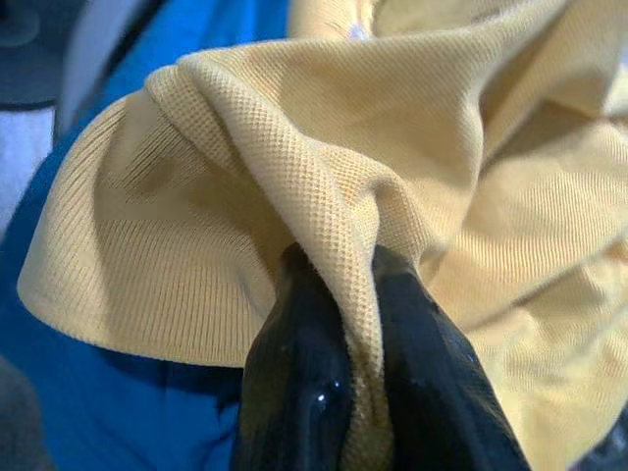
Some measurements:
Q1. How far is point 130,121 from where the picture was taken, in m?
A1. 0.086 m

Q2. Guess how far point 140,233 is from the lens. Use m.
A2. 0.093 m

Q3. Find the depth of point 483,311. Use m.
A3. 0.111 m

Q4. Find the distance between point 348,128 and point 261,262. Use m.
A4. 0.038 m

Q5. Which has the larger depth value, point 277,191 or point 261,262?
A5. point 261,262

